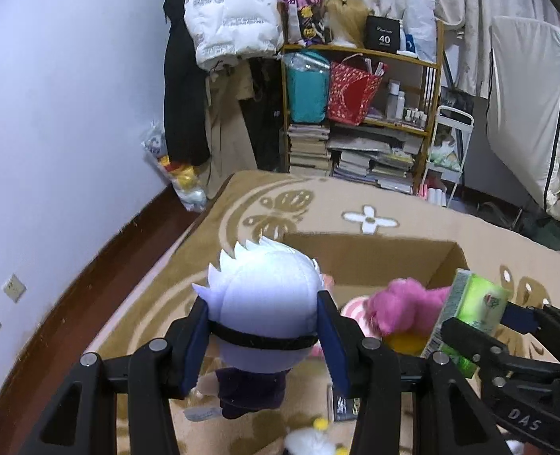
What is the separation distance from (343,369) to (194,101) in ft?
3.388

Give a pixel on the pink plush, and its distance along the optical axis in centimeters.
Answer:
[403, 309], 22.3 centimeters

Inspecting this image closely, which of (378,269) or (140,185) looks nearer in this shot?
(378,269)

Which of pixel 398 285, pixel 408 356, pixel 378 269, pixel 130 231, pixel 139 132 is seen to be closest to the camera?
pixel 408 356

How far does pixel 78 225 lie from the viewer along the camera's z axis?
2.523 ft

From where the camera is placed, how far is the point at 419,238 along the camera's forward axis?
0.274m

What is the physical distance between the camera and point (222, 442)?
0.194 metres

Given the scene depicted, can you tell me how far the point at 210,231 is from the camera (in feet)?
1.579

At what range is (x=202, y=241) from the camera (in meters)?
0.459

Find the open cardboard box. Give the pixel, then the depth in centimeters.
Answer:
[379,253], 29.7 centimeters

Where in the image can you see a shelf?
[367, 114]

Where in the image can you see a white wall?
(49, 134)

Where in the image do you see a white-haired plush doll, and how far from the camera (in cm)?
(263, 305), 10.3 cm

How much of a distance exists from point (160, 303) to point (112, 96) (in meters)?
0.935

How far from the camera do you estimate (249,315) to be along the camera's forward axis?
10.2cm

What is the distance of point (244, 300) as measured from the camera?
0.102m

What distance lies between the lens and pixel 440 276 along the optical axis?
30.1 centimetres

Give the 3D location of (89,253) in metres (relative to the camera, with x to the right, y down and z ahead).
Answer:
(-0.846, 0.111, 0.850)

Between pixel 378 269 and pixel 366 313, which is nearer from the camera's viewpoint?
pixel 366 313

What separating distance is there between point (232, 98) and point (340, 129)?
1.725 ft

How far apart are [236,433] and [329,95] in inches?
43.00

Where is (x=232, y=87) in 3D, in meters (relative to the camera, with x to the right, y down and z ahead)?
(-0.199, -0.613, 0.931)

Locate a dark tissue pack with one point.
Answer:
(343, 404)
